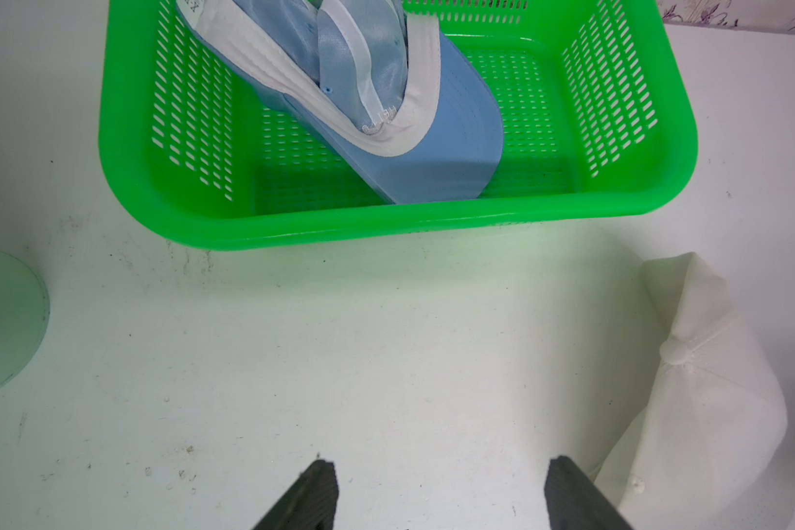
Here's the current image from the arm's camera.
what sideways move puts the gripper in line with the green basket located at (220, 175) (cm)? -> left: 17.0 centimetres
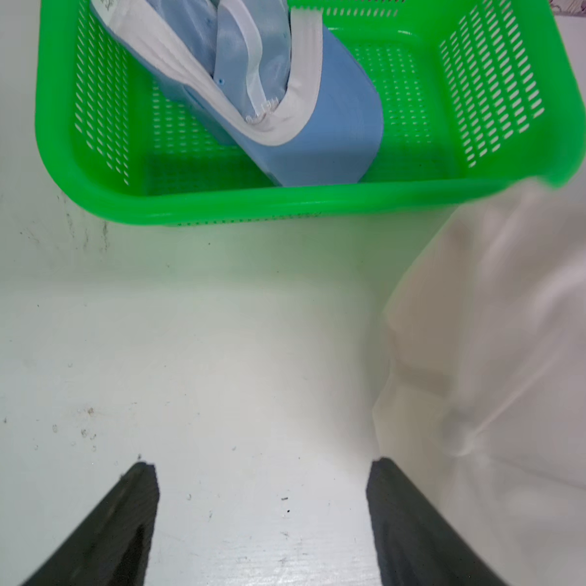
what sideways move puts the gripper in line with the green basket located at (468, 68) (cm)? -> right: 19.2 centimetres
